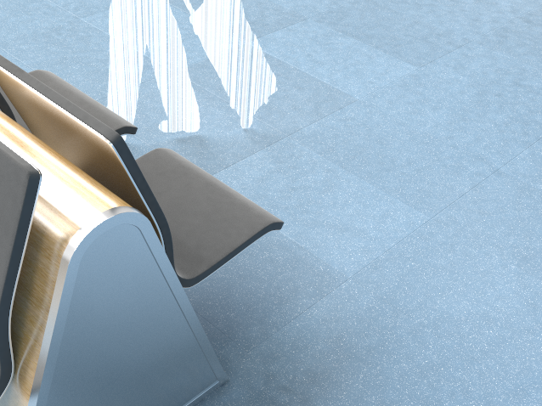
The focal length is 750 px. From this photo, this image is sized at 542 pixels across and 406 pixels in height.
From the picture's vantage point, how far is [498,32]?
4.23 metres

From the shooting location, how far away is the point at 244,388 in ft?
6.98

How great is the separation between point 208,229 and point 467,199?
1.30 m

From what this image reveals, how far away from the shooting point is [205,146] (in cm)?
311

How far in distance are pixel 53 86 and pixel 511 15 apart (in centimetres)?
291

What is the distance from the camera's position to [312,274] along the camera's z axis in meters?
2.54

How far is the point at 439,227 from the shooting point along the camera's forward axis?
280 centimetres

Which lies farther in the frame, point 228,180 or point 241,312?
point 228,180

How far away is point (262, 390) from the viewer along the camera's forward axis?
213cm

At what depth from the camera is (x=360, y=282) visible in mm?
2523

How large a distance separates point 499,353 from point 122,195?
1292mm

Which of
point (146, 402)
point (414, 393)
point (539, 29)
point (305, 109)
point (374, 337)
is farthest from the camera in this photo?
point (539, 29)

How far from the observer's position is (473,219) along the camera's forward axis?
2850 millimetres

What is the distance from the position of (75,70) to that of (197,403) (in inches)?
79.0

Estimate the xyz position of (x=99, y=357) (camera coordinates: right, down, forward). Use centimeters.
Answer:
(-38, 34, 165)

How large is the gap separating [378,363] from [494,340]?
40 cm

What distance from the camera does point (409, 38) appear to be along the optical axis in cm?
409

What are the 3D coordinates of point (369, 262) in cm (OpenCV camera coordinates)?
(34, 21, 261)

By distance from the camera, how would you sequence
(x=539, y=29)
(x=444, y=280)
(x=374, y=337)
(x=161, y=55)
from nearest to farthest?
(x=374, y=337) < (x=444, y=280) < (x=161, y=55) < (x=539, y=29)

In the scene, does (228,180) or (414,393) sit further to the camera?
(228,180)

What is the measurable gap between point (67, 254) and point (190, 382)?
71cm

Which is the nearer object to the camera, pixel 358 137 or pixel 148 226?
pixel 148 226

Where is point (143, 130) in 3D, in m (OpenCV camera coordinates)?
(-0.53, -0.30, 3.17)
